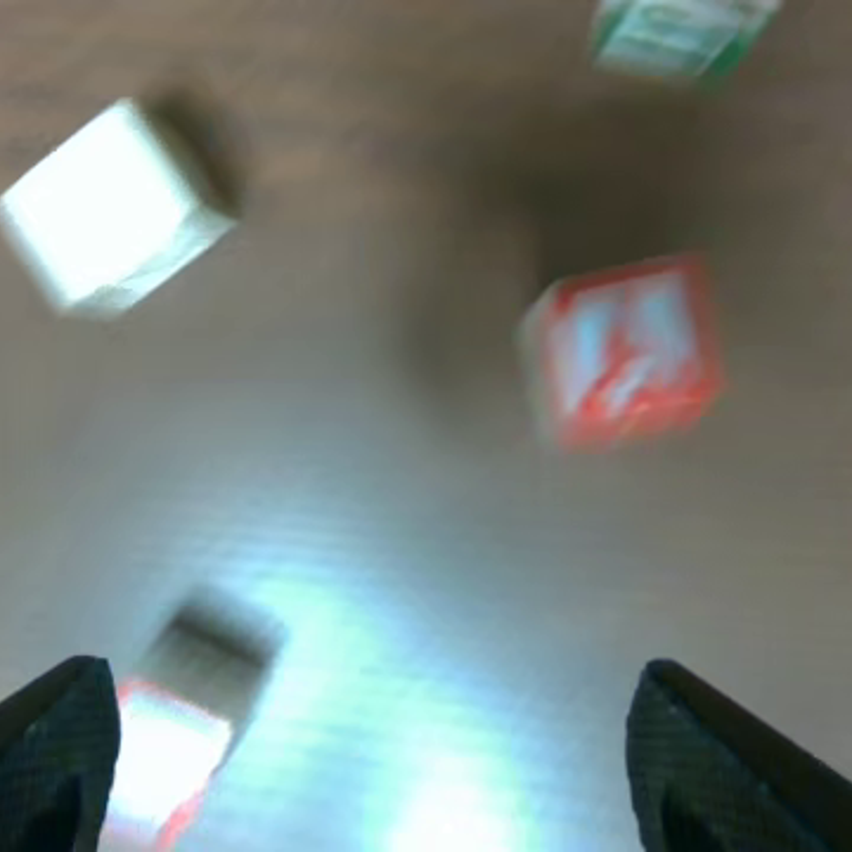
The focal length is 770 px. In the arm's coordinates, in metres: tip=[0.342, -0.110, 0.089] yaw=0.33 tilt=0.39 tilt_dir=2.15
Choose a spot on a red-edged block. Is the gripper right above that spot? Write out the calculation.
Red-edged block: at (621, 341)
Where the gripper would land: (401, 530)
Error right in the image ≈ 0.046 m
Error up in the image ≈ 0.047 m
Image right, in the arm's axes = (cos(yaw), sin(yaw)) = (cos(0.33), sin(0.33)) = (0.946, 0.324)
Image up, in the arm's axes = (-sin(yaw), cos(yaw)) = (-0.324, 0.946)
Move = error right × image right + error up × image up = 0.046 × (0.946, 0.324) + 0.047 × (-0.324, 0.946) = (0.028, 0.059) m
New position = tip + move = (0.342, -0.110) + (0.028, 0.059) = (0.370, -0.051) m
Distance to move = √(0.028² + 0.059²) = 0.065 m
Lined up (within 0.02 m)? 0.065 ≥ 0.02, so no
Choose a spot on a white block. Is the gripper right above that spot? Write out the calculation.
White block: at (110, 216)
Where the gripper would land: (401, 530)
Error right in the image ≈ -0.063 m
Error up in the image ≈ 0.073 m
Image right, in the arm's axes = (cos(yaw), sin(yaw)) = (cos(0.33), sin(0.33)) = (0.946, 0.324)
Image up, in the arm's axes = (-sin(yaw), cos(yaw)) = (-0.324, 0.946)
Move = error right × image right + error up × image up = -0.063 × (0.946, 0.324) + 0.073 × (-0.324, 0.946) = (-0.083, 0.049) m
New position = tip + move = (0.342, -0.110) + (-0.083, 0.049) = (0.259, -0.061) m
Distance to move = √((-0.083)² + 0.049²) = 0.096 m
Lined up (within 0.02 m)? 0.096 ≥ 0.02, so no
